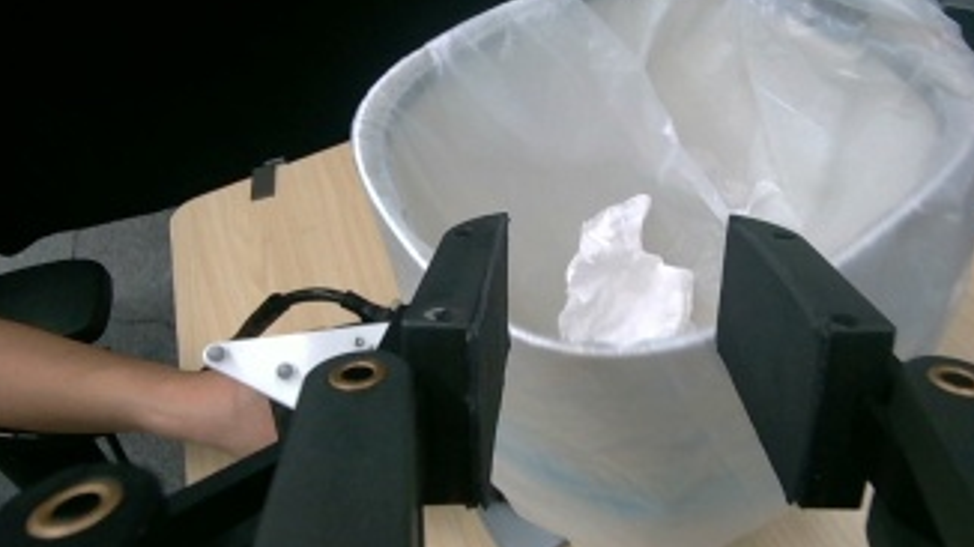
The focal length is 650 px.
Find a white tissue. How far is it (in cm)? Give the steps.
Location: (628, 294)
Opposite edges: (569, 270), (688, 270)
Span in the image = 688 - 569 = 119 px
True span: about 5.4 cm
Distance from the camera = focal length * true span / span in the image = 650 * 5.4 / 119 = 29.5 cm
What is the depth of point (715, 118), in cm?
33.7
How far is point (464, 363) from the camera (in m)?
0.07
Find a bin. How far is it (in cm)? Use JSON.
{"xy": [748, 79], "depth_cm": 31.3}
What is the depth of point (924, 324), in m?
0.19
